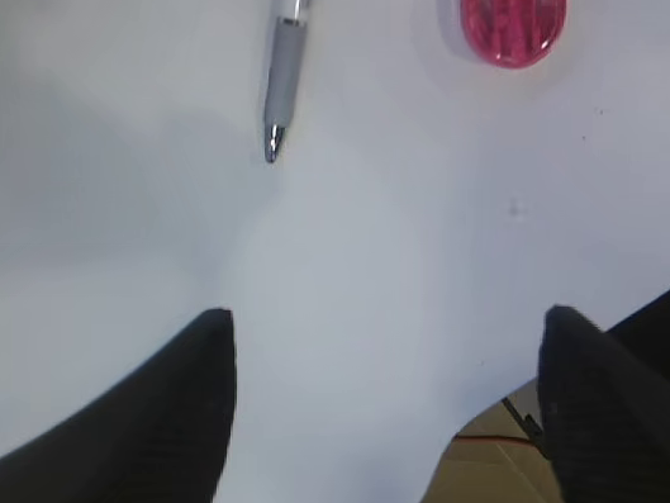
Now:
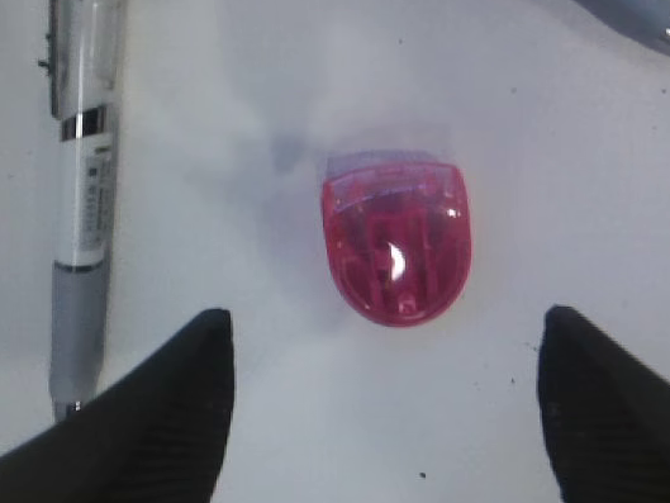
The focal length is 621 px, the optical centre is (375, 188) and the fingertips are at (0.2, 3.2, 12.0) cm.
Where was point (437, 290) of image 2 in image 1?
[539, 42]
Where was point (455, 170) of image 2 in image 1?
out of view
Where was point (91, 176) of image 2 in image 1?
out of view
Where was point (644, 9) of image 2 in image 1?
out of view
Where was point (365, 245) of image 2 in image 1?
[489, 7]
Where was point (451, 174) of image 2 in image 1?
out of view
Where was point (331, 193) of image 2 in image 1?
out of view
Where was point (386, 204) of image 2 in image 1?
out of view
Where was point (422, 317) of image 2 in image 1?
[528, 62]
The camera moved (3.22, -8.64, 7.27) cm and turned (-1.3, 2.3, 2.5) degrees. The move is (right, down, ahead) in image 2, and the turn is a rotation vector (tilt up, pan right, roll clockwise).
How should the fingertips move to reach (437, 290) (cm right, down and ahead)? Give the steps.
Match in image 1: (539, 42)
Lens distortion: small
With the camera's turn undone = (539, 42) rotated by (1.3, -2.3, -2.5) degrees = (507, 22)
Disparity in y = 22 - 290 = -268 px
Pixels from centre = 22 - 188 = -166 px
Depth = (focal length * move down - pixels from centre * move ahead) / disparity = (621 * (-8.64) - (-166) * 7.27) / (-268) = (-5365.44 - (-1206.82)) / (-268) = -4158.62 / (-268) = 15.5 cm
Right of the camera = (x - centre x) * depth / focal length = (437 - 375) * 15.5 / 621 = 1.5 cm
Down from the camera = (y - centre y) * depth / focal length = (290 - 188) * 15.5 / 621 = 2.5 cm
From the fingertips = (right, down, depth) - fingertips = (1.5, 2.5, 15.5) - (0.2, 3.2, 12.0) = (1.3, -0.7, 3.5) cm
Is that point where the fingertips would close? no
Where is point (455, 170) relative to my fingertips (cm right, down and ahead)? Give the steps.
Match in image 1: out of view, so can't triangulate
Estimated depth ~ 15.9 cm
Right of the camera = (x - centre x) * depth / focal length = (455 - 375) * 15.9 / 621 = 2.0 cm
Down from the camera = (y - centre y) * depth / focal length = (170 - 188) * 15.9 / 621 = -0.5 cm
From the fingertips = (right, down, depth) - fingertips = (2.0, -0.5, 15.9) - (0.2, 3.2, 12.0) = (1.8, -3.7, 3.9) cm
Is that point where the fingertips would close? no
